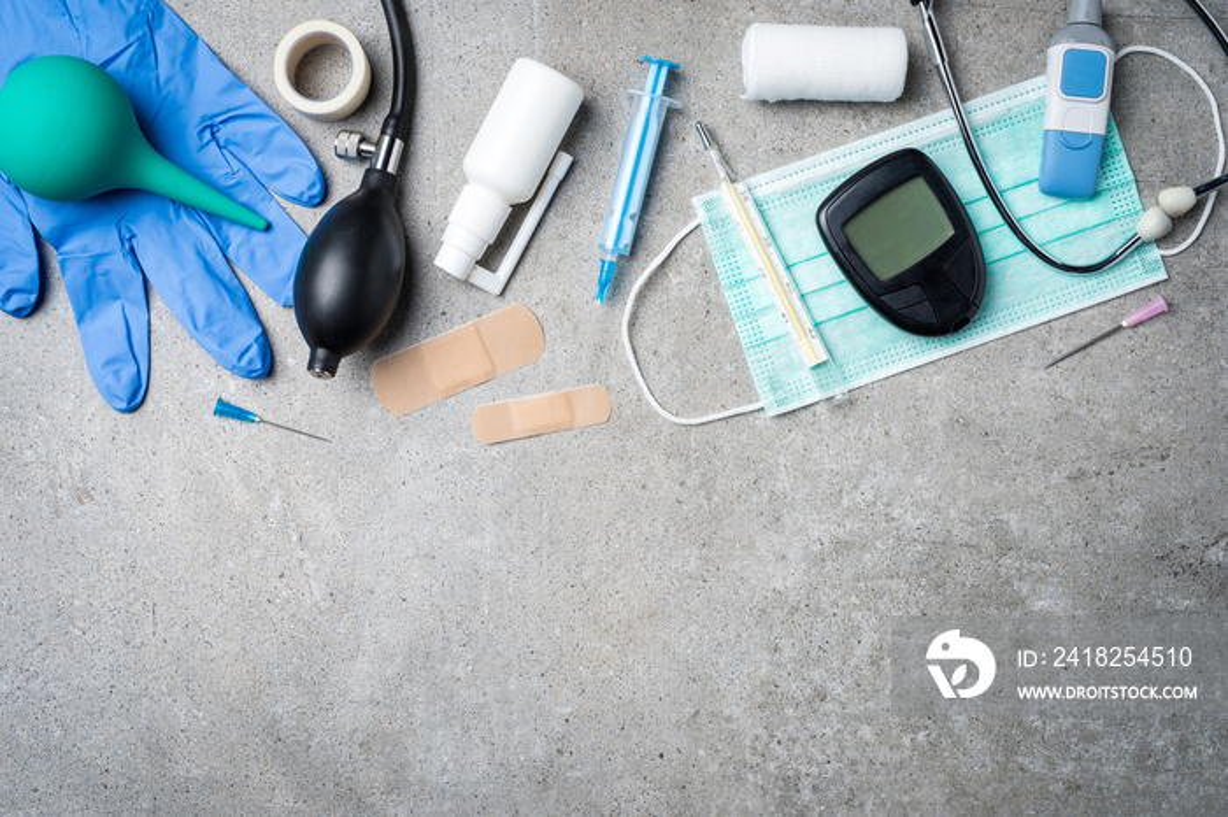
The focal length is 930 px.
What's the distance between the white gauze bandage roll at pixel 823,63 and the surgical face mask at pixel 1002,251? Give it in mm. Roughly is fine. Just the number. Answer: 109
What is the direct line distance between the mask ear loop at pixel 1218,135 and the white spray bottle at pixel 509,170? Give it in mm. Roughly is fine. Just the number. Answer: 299
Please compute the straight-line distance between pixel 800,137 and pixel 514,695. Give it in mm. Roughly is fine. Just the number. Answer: 270
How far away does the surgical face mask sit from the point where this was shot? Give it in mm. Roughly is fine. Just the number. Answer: 389
